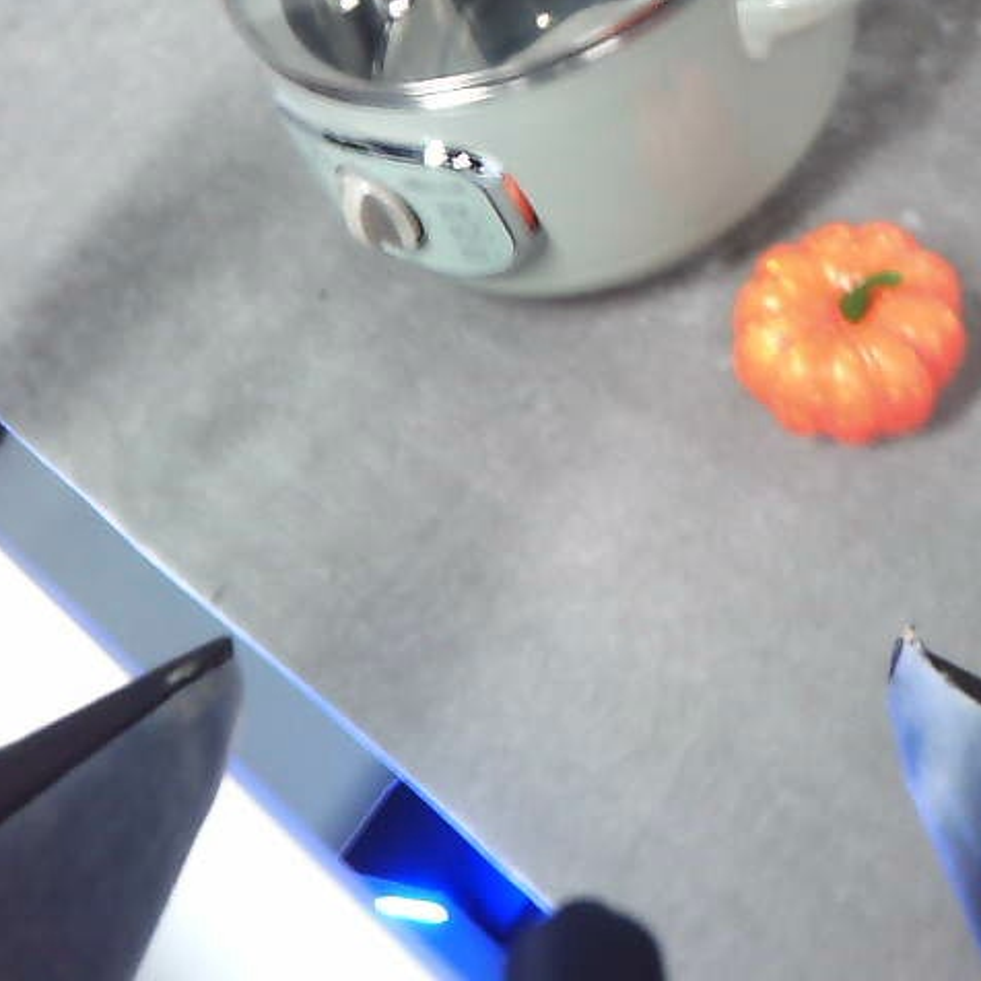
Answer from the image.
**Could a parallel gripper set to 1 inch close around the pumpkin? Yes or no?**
No.

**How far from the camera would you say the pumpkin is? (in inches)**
About 13 inches.

